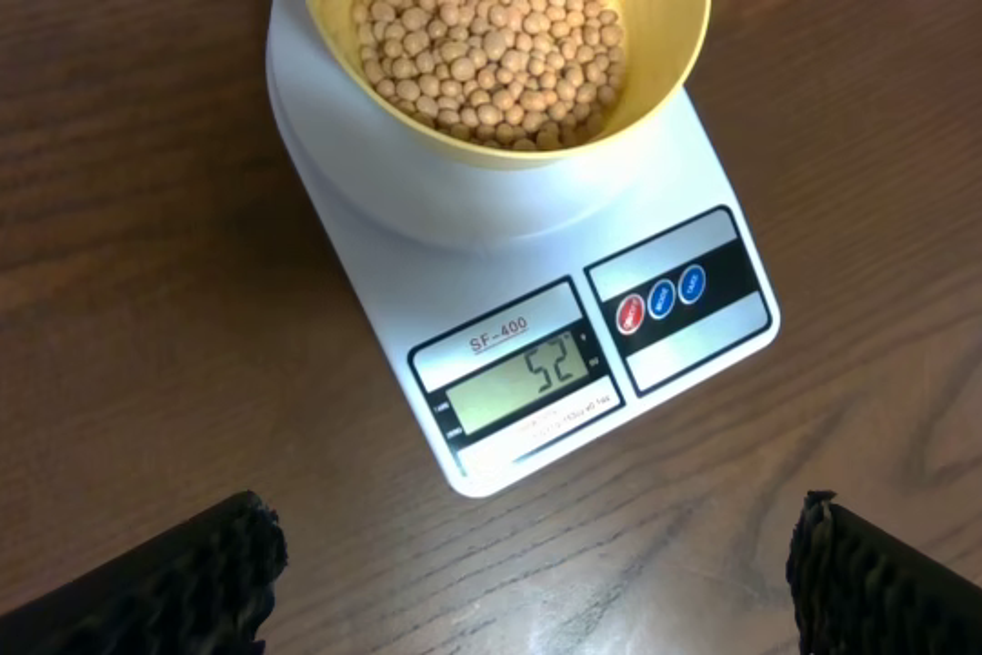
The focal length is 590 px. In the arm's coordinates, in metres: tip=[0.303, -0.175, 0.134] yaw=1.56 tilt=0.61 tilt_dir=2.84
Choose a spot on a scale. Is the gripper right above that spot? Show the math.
Scale: at (557, 346)
Spot straight below the gripper: (473, 462)
Gap right in the picture ≈ 0.031 m
Gap up in the picture ≈ 0.043 m
Picture right, in the arm's axes = (cos(yaw), sin(yaw)) = (cos(1.56), sin(1.56)) = (0.011, 1.000)
Picture up, in the arm's axes = (-sin(yaw), cos(yaw)) = (-1.000, 0.011)
Move = gap right × picture right + gap up × picture up = 0.031 × (0.011, 1.000) + 0.043 × (-1.000, 0.011) = (-0.043, 0.031) m
New position = tip + move = (0.303, -0.175) + (-0.043, 0.031) = (0.260, -0.144) m
Length of the move = √((-0.043)² + 0.031²) = 0.053 m
Lined up (within 0.02 m)? 0.053 ≥ 0.02, so no
